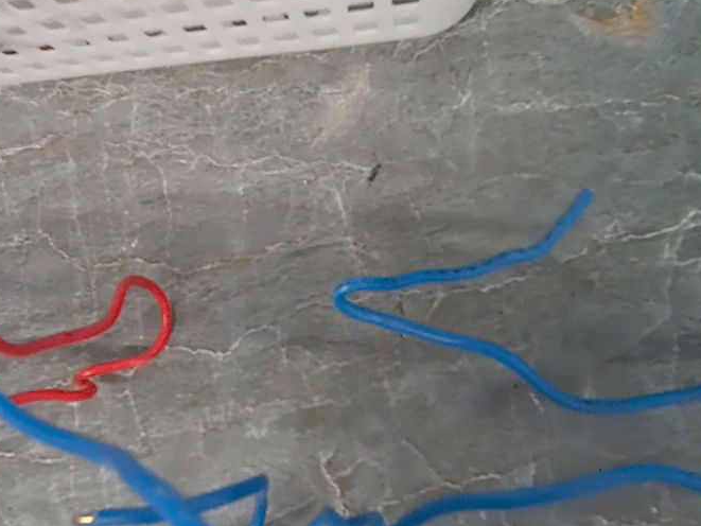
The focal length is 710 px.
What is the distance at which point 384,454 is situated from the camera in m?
0.18

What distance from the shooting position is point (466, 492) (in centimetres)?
17.3

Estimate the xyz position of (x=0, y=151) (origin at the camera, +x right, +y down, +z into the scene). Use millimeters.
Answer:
(-111, -33, 213)

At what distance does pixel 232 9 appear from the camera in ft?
0.55

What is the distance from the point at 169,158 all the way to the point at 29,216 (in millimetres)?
46

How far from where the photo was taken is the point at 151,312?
0.636 feet

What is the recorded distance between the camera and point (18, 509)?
183mm

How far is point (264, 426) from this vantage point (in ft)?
0.60

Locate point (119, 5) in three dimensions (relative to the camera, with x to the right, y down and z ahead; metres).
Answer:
(-0.054, -0.056, 0.160)

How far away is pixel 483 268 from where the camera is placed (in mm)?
187

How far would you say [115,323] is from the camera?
0.19 meters

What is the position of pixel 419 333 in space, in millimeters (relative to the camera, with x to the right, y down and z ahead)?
(16, 17, 184)

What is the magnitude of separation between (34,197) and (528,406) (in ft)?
0.49

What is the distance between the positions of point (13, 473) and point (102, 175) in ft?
0.27

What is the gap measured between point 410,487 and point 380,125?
0.09 metres

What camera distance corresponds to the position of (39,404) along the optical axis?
7.47 inches

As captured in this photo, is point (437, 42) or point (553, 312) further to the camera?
point (437, 42)

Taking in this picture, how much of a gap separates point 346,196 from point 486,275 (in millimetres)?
42

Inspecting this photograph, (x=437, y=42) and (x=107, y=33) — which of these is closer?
(x=107, y=33)
